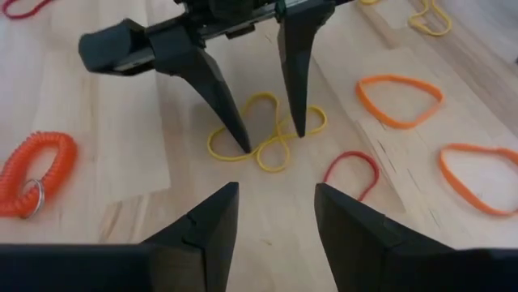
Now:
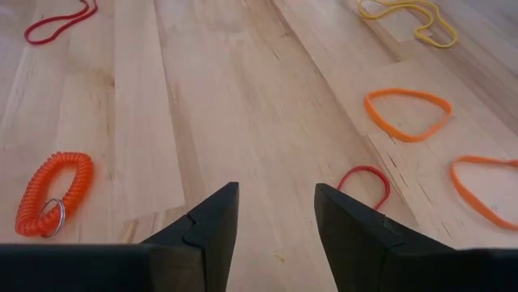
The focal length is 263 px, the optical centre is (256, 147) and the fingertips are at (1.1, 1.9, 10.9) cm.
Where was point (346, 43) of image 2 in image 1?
[340, 28]
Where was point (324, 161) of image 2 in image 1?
[314, 145]
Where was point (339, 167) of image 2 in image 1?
[329, 152]
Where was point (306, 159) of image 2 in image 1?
[296, 144]
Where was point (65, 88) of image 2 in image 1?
[47, 66]
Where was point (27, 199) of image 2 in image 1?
[3, 179]
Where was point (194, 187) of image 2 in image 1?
[181, 170]
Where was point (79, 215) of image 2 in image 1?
[60, 196]
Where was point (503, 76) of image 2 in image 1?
[495, 66]
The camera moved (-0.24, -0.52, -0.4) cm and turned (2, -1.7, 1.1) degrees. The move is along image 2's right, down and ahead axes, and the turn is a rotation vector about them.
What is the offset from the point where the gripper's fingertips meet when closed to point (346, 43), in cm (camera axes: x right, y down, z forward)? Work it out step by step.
Match in image 1: (340, 28)
Lens distortion: small
Without the rotation = (340, 28) rotated by (-2, 1.7, -1.1) degrees = (345, 36)
Parallax in y = 36 - 43 = -7 px, too small to triangulate
Depth ~ 26.3 cm
Right of the camera = (x - centre x) * depth / focal length = (346 - 256) * 26.3 / 263 = 9.0 cm
Down from the camera = (y - centre y) * depth / focal length = (43 - 147) * 26.3 / 263 = -10.4 cm
Offset = (right, down, depth) - fingertips = (9.0, -10.4, 26.3) - (1.1, 1.9, 10.9) = (7.9, -12.3, 15.4) cm
Would closing now pinch that exact spot? no
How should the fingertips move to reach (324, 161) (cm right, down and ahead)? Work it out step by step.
Match in image 1: (314, 145)
Lens distortion: small
Without the rotation = (314, 145) rotated by (-2, 1.7, -1.1) degrees = (322, 153)
Parallax in y = 153 - 161 = -8 px, too small to triangulate
Depth ~ 19.0 cm
Right of the camera = (x - centre x) * depth / focal length = (324 - 256) * 19.0 / 263 = 4.9 cm
Down from the camera = (y - centre y) * depth / focal length = (161 - 147) * 19.0 / 263 = 1.0 cm
Offset = (right, down, depth) - fingertips = (4.9, 1.0, 19.0) - (1.1, 1.9, 10.9) = (3.8, -0.9, 8.1) cm
Would closing now pinch that exact spot? no
